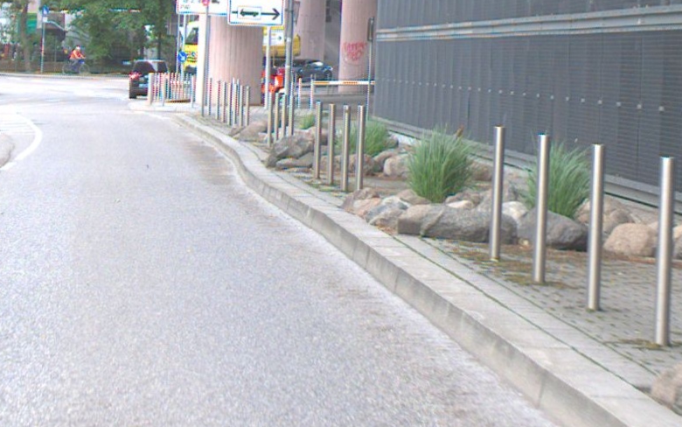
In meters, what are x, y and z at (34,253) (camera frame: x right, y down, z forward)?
(-2.30, 0.30, 22.49)

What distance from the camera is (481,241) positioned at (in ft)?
74.0

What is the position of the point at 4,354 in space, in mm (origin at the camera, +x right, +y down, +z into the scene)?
(-1664, 699, 14832)

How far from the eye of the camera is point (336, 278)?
813 inches

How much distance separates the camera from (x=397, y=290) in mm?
19429

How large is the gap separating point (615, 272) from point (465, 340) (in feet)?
14.6

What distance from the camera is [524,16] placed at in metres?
43.3

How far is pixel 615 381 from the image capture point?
41.8ft

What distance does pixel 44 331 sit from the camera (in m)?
16.1

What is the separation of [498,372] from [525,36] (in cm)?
2860

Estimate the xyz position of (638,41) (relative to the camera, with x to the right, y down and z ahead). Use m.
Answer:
(3.29, -1.89, 33.39)

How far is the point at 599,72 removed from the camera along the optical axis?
118ft

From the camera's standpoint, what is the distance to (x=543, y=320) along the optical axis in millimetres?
15701

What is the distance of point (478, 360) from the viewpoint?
15.2 meters
